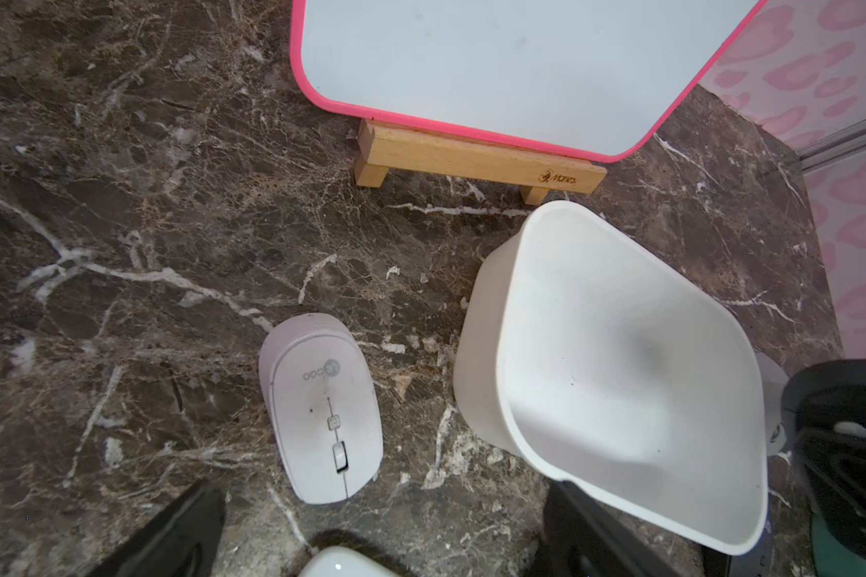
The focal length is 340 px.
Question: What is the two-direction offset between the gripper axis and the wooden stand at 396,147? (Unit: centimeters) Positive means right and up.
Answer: 0.7, 7.4

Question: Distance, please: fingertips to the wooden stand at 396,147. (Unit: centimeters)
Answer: 17.0

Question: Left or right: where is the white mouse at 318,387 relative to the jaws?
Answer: left

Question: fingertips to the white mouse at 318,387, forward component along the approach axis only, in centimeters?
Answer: 7.9

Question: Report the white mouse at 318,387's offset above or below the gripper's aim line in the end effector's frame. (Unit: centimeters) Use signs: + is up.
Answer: -3.0

